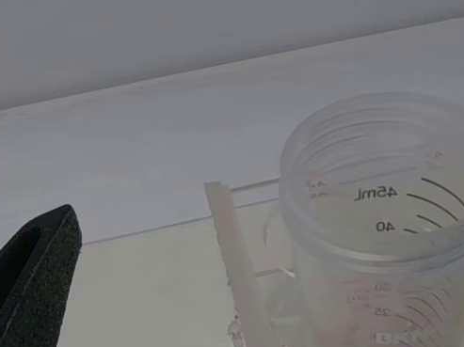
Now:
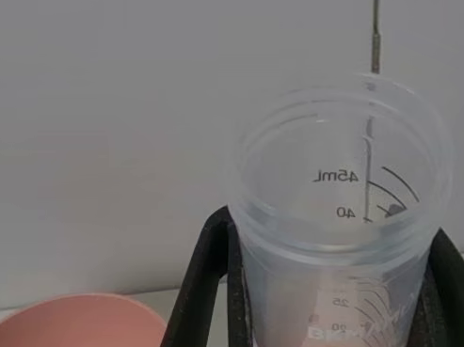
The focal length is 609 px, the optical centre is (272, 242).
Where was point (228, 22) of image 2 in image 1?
out of view
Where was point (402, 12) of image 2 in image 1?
out of view
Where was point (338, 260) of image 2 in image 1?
moved
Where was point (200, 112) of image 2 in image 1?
out of view
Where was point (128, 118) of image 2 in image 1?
out of view
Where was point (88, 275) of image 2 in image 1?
out of view
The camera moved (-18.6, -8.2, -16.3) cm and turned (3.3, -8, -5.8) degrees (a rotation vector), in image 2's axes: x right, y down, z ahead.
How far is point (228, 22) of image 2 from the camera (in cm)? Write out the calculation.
Same point in image 1: out of view, so can't triangulate
Estimated depth: about 35.5 cm
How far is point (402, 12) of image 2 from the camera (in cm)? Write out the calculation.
Same point in image 1: out of view, so can't triangulate
Estimated depth: about 36.2 cm
